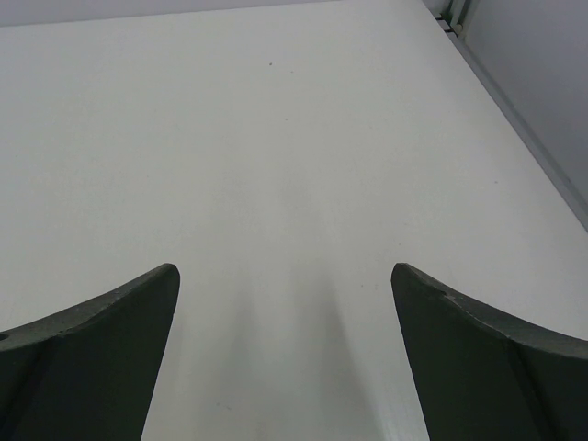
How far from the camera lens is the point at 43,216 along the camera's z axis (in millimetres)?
268

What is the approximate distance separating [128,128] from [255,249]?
17.4 centimetres

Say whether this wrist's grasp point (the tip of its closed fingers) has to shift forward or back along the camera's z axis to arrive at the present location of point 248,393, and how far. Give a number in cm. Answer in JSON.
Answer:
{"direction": "forward", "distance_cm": 5.3}

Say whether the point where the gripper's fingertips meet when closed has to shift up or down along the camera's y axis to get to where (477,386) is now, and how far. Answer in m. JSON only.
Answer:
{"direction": "down", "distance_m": 0.018}

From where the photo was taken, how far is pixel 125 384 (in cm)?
10.0

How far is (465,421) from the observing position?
90 mm

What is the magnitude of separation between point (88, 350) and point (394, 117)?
313 mm

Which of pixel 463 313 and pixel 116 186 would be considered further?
pixel 116 186

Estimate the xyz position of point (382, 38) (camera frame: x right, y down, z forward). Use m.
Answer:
(0.101, -0.210, 0.405)

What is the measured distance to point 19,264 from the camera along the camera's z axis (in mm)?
246

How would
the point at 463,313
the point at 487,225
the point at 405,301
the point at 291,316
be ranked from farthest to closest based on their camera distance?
the point at 487,225 > the point at 291,316 > the point at 405,301 > the point at 463,313

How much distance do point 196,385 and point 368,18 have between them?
43.0 centimetres

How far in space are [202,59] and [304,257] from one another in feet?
0.847

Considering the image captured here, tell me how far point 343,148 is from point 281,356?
0.179 metres

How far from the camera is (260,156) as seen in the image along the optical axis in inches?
11.89

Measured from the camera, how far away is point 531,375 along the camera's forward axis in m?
0.065

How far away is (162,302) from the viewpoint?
128 millimetres

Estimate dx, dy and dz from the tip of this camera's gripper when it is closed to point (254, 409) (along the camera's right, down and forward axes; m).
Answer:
(-0.018, 0.082, 0.048)

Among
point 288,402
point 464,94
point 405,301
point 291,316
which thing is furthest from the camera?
point 464,94

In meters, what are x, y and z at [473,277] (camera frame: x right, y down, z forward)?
(0.122, 0.036, 0.243)

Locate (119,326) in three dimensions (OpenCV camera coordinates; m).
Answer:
(-0.047, 0.028, 0.096)

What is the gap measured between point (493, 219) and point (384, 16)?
29.7cm

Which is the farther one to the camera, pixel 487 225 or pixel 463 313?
pixel 487 225

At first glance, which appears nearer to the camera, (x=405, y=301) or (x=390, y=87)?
(x=405, y=301)

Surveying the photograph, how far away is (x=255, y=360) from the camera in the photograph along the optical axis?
21.2 cm

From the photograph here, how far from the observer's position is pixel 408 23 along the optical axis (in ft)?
1.388

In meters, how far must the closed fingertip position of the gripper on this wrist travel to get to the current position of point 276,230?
0.114
